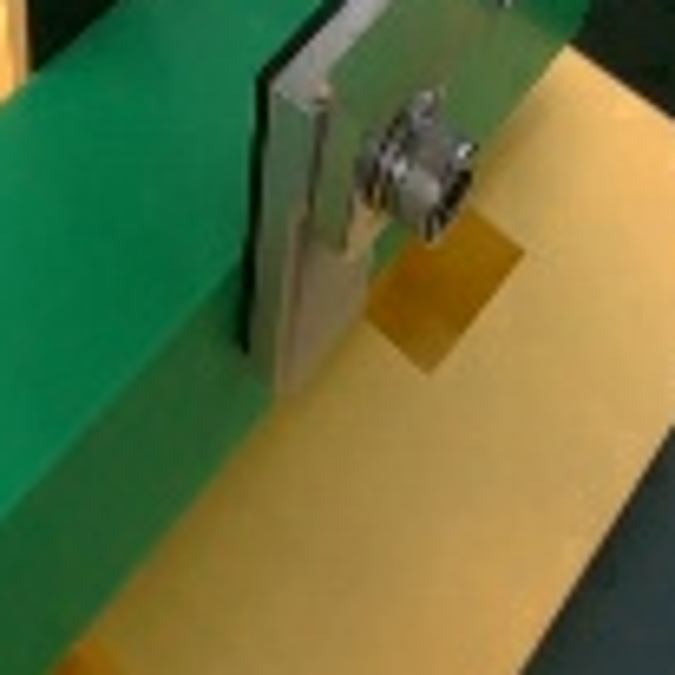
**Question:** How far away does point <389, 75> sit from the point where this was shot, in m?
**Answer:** It's roughly 0.115 meters from the lens.

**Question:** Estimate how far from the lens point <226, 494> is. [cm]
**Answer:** That's 16.9 centimeters.

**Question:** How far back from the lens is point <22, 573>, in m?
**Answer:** Depth: 0.110 meters.

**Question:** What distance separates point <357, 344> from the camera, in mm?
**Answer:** About 190 millimeters.

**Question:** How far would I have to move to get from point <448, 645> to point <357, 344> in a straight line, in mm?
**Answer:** I'd say 46 millimeters.

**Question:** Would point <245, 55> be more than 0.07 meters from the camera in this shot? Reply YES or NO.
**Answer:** YES

